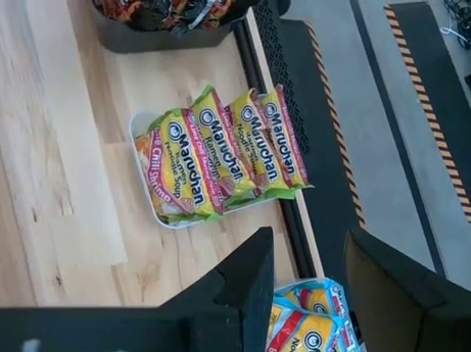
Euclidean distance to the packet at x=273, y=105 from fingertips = 33.4 centimetres.
